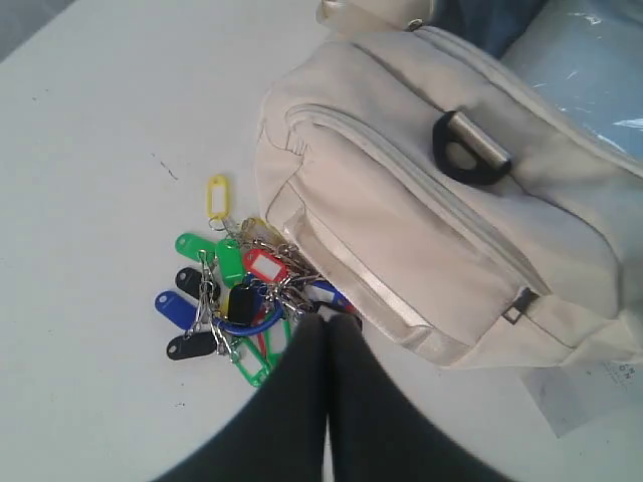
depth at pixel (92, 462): 429 mm
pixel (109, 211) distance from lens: 509 mm
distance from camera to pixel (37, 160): 542 mm
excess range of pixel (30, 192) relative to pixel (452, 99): 248 mm
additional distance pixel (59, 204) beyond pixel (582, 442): 150 mm
